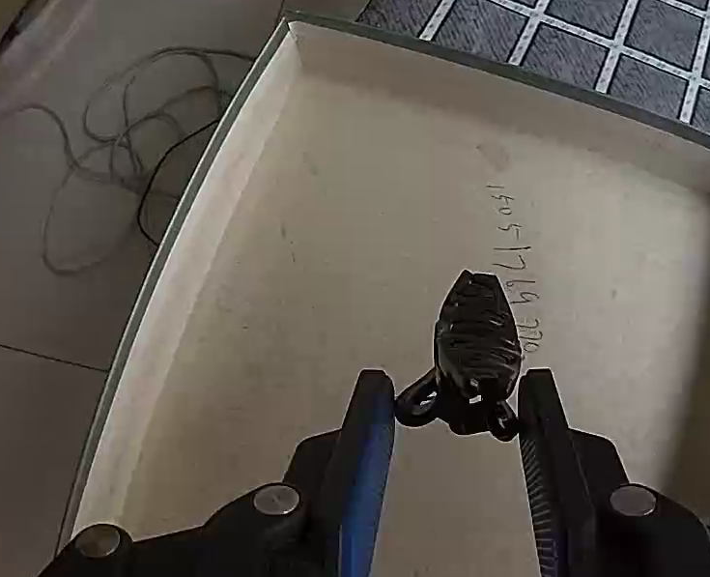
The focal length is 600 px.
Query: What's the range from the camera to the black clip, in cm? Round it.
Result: 12
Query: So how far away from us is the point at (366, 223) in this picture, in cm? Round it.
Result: 22
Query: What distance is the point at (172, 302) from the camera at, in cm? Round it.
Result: 21
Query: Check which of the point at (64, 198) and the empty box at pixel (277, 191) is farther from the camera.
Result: point at (64, 198)
